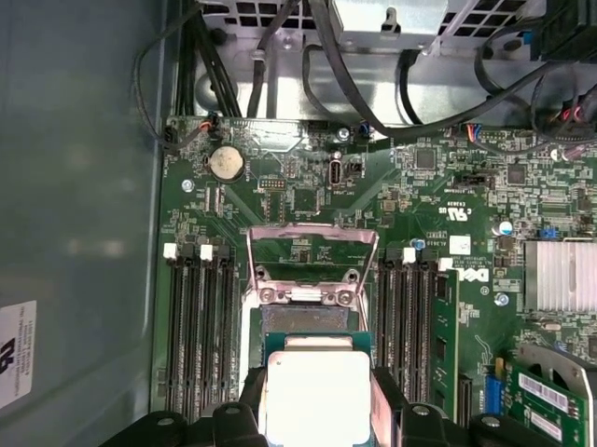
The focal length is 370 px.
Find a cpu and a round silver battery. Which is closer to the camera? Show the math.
Cpu: at (317, 396), depth ≈ 14.9 cm
Round silver battery: at (226, 164), depth ≈ 22.2 cm
Comparison: 14.9 < 22.2
Answer: cpu
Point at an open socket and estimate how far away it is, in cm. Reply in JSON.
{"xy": [309, 321], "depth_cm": 21.8}
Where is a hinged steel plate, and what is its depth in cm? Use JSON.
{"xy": [312, 250], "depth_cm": 22.6}
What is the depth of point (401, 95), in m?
0.24
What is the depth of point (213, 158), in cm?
22.3
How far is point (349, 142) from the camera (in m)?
0.23
